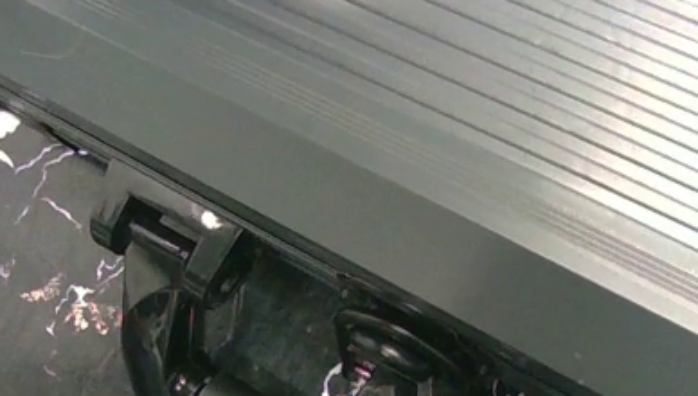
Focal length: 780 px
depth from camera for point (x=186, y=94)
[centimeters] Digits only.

12.3

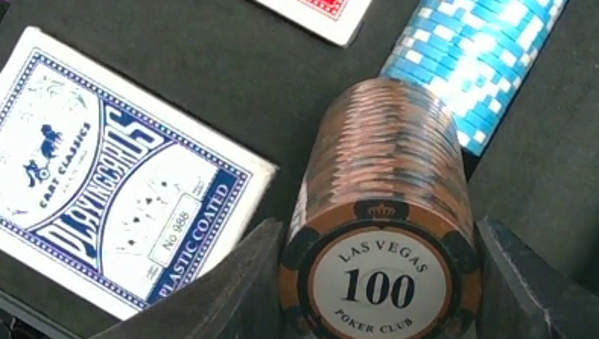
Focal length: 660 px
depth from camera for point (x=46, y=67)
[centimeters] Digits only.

21.5

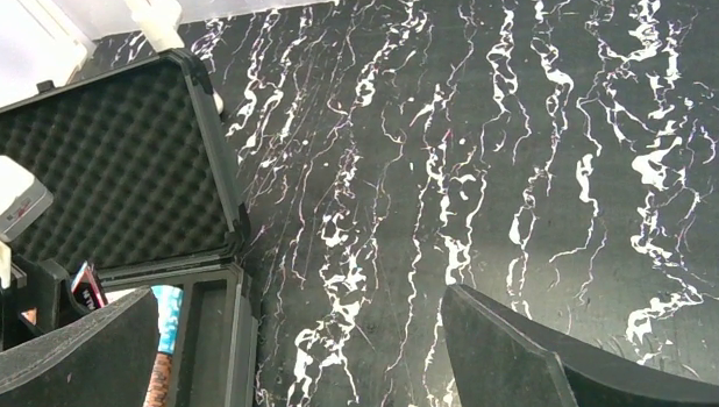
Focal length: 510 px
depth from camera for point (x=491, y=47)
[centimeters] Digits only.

61.8

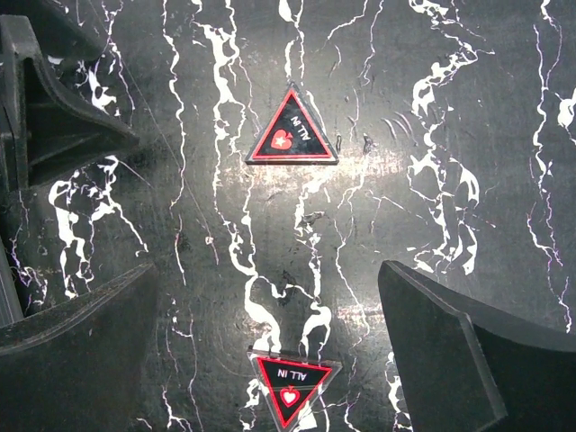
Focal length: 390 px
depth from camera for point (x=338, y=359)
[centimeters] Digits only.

29.2

